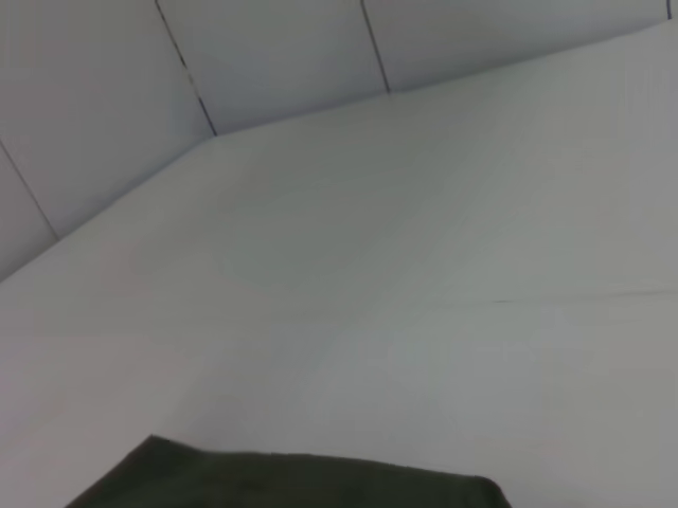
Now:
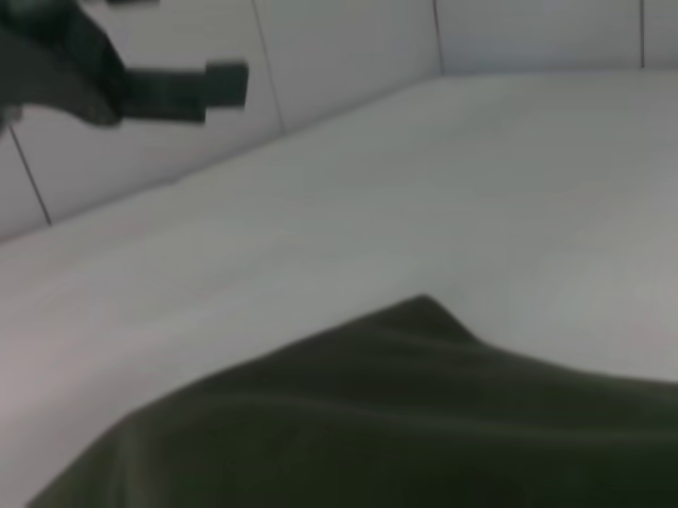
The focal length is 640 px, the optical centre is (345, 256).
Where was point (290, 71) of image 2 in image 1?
[45, 173]
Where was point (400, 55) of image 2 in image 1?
[166, 129]
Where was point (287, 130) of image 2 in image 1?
[60, 235]
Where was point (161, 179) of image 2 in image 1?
out of view
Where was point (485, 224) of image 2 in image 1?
[263, 301]
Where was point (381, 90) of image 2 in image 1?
[156, 167]
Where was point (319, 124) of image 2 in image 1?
[95, 219]
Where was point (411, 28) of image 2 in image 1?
[169, 100]
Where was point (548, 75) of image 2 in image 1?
[311, 120]
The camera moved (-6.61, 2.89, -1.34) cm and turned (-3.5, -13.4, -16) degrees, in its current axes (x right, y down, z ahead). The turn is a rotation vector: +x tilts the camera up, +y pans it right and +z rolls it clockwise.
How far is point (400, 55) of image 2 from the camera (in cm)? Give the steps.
Match in image 1: (166, 129)
Lens distortion: small
Without the rotation = (166, 129) rotated by (3.5, 13.4, 16) degrees = (363, 69)
Shift in x = 363 - 400 = -37 px
Pixels from centre = 363 - 345 = 18 px
Depth = (focal length * move right - pixels from centre * move ahead) / shift = (640 * (-6.61) - 18 * (-1.34)) / (-37) = (-4230.4 - (-24.12)) / (-37) = -4206.28 / (-37) = 113.7 cm
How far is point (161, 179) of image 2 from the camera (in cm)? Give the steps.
Match in image 1: out of view, so can't triangulate
Depth by eye ≈ 90.3 cm
